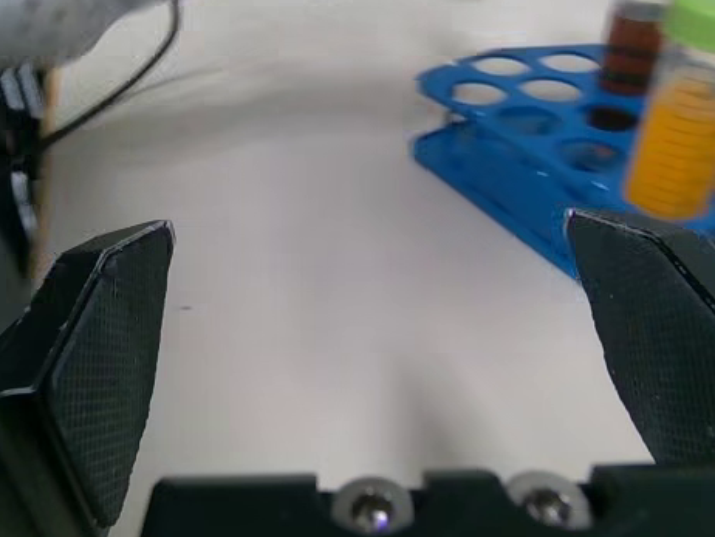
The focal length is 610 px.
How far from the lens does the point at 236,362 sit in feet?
0.732

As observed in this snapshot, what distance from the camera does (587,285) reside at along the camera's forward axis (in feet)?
0.332

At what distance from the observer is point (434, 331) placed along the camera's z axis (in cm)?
23.7

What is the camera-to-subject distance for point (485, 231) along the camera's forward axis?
0.928 feet

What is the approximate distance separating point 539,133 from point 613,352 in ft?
0.646

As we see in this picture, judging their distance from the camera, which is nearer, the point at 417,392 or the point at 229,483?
the point at 229,483

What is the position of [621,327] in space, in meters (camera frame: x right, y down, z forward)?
(0.038, 0.008, 0.091)

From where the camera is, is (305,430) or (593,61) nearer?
(305,430)

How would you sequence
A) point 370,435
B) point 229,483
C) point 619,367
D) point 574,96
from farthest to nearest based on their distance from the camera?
point 574,96 > point 370,435 > point 619,367 > point 229,483

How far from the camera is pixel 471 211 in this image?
0.962 feet

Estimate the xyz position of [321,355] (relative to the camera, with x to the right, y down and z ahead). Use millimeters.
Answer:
(-14, 32, 227)

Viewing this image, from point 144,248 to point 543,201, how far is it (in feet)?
0.652

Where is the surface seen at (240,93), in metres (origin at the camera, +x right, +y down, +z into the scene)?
(-0.073, -0.110, 0.373)

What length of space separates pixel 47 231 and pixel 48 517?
247mm

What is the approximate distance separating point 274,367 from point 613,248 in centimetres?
15.3

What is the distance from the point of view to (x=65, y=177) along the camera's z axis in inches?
12.19

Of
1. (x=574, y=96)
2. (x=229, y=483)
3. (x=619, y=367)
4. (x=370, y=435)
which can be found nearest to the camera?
(x=229, y=483)

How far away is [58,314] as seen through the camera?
67 mm

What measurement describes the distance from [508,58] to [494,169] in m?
0.086

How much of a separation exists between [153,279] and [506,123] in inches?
8.62

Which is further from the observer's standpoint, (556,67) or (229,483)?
(556,67)

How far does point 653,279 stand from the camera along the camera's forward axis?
0.081 meters

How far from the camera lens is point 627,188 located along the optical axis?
23.0 centimetres
